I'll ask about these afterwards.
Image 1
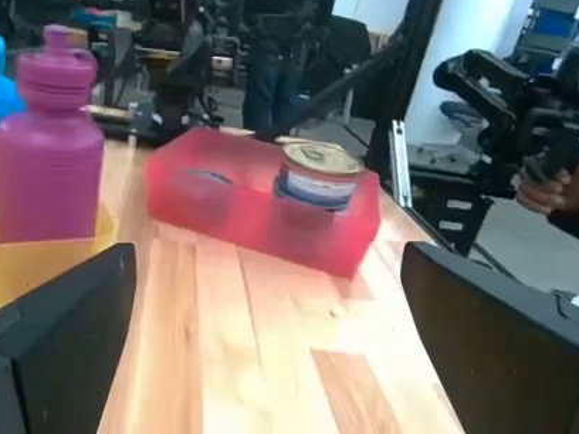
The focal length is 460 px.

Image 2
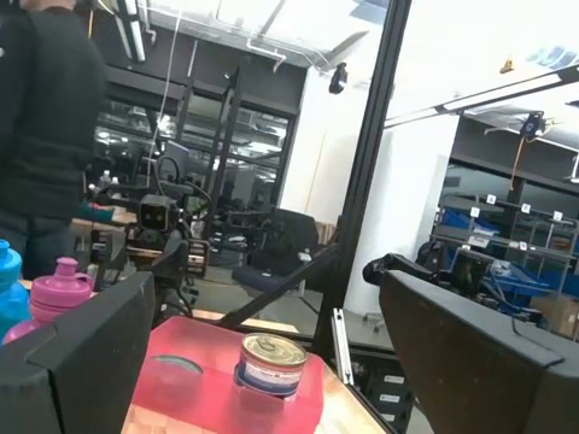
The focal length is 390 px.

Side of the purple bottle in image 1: left.
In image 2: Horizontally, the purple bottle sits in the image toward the left.
